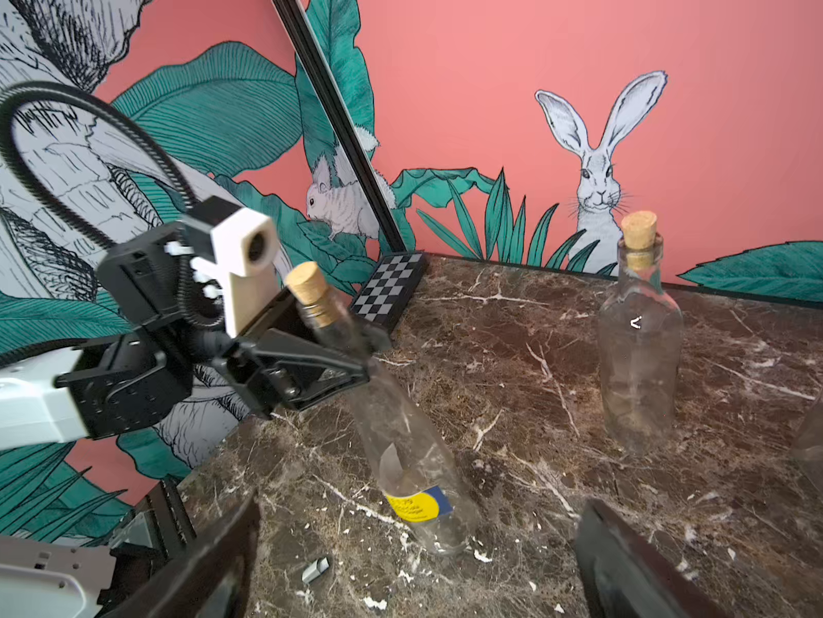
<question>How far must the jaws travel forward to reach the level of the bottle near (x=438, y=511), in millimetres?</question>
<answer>163 mm</answer>
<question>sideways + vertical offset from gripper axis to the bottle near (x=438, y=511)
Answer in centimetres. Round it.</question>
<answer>right by 2 cm; down by 22 cm</answer>
